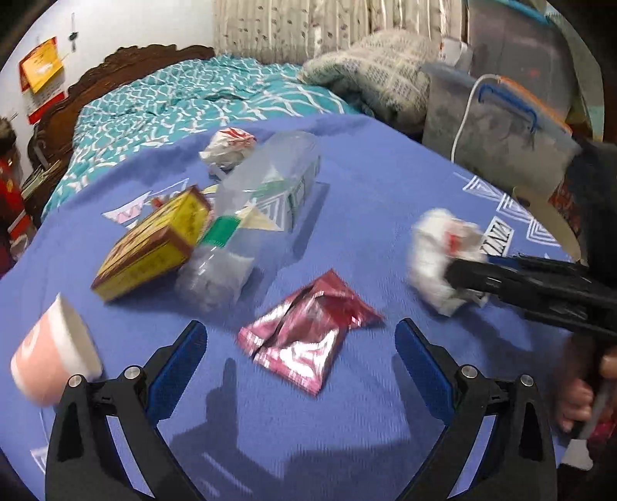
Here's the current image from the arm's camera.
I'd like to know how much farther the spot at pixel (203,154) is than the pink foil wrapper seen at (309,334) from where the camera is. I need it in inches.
My estimate is 5.7 in.

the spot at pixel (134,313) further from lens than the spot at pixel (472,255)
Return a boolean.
True

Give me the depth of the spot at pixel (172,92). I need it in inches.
The depth is 39.3 in.

